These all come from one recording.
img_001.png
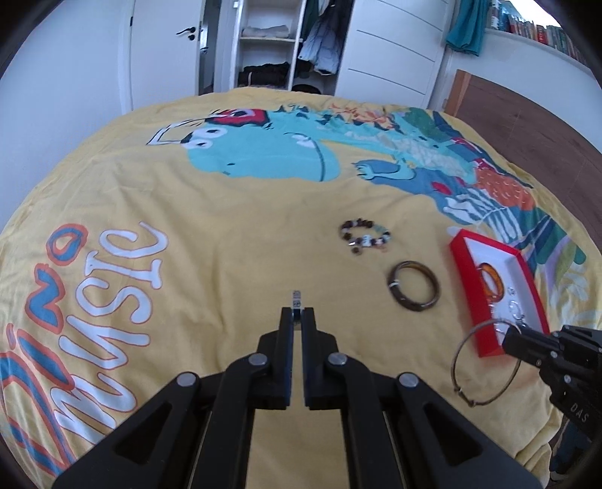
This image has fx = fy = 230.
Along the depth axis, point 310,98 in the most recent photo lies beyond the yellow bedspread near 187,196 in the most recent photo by 572 millimeters.
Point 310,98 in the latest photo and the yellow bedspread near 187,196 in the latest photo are 877 millimeters apart.
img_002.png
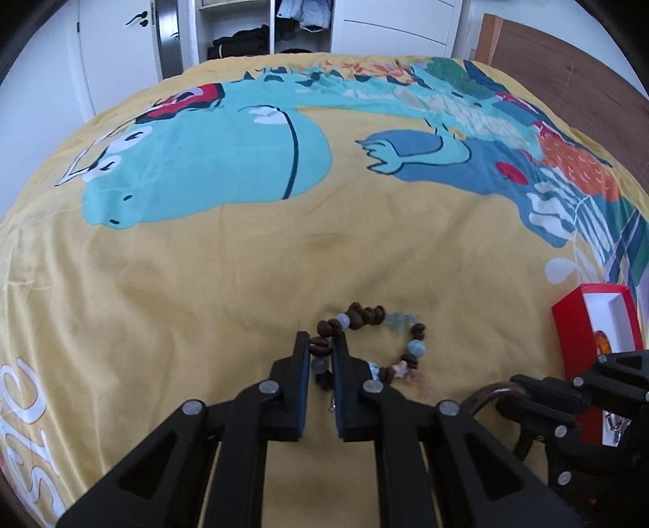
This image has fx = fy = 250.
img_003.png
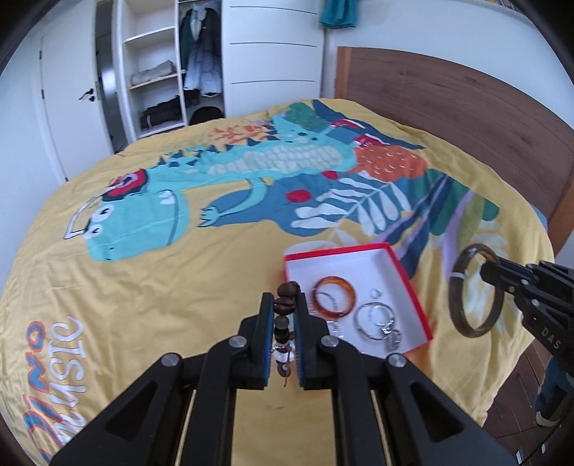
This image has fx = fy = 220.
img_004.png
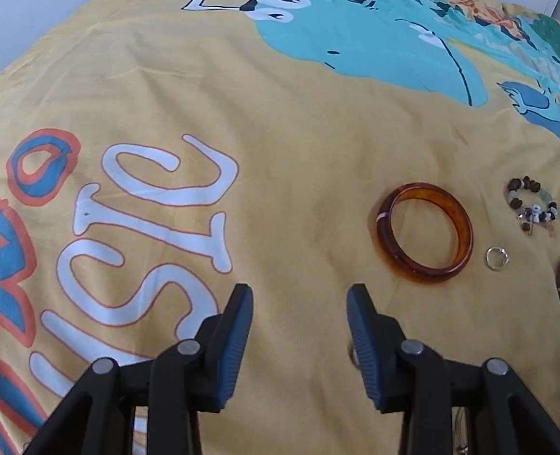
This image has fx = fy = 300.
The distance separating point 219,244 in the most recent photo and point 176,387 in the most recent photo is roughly 115 millimeters.
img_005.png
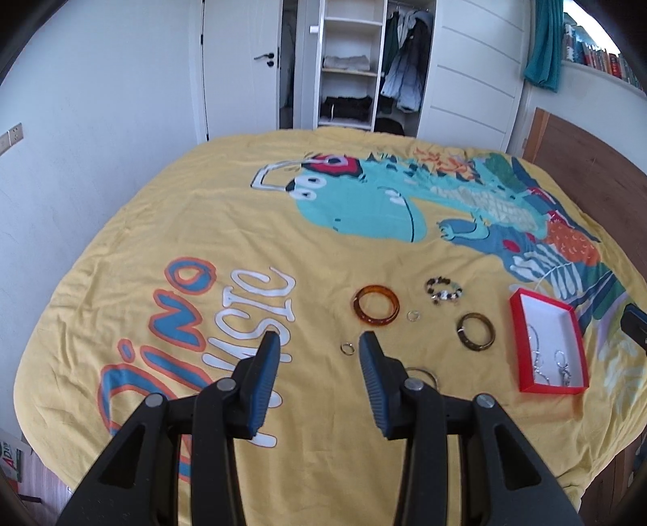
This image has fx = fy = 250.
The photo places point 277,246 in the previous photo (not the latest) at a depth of 177 millimeters.
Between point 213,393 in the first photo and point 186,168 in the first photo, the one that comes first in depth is point 213,393 in the first photo.
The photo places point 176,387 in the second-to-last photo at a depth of 64 millimeters.
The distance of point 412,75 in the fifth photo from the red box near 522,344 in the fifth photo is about 1562 millimeters.
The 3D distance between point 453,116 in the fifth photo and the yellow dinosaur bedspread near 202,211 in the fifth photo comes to 1576 millimeters.
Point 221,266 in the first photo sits 252 millimeters from the camera.
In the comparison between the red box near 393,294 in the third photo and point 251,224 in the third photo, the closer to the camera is the red box near 393,294 in the third photo.
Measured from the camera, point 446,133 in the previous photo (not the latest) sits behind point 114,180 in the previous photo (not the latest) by 42 millimeters.
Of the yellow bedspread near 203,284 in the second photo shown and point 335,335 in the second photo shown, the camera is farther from the yellow bedspread near 203,284 in the second photo shown.
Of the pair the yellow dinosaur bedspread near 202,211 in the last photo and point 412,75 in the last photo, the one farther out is point 412,75 in the last photo.
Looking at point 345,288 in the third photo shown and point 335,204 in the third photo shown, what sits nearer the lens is point 345,288 in the third photo shown.
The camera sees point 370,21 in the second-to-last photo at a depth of 357 millimeters.
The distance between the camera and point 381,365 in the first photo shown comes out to 202 millimeters.
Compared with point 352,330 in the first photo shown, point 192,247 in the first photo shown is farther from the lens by 34 millimeters.
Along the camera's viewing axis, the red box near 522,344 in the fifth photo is 317 millimeters out.
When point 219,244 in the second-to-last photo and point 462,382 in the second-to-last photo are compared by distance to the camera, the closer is point 462,382 in the second-to-last photo.
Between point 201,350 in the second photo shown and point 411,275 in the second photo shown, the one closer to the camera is point 201,350 in the second photo shown.
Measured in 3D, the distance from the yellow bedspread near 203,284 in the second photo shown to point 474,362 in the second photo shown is 178 millimeters.
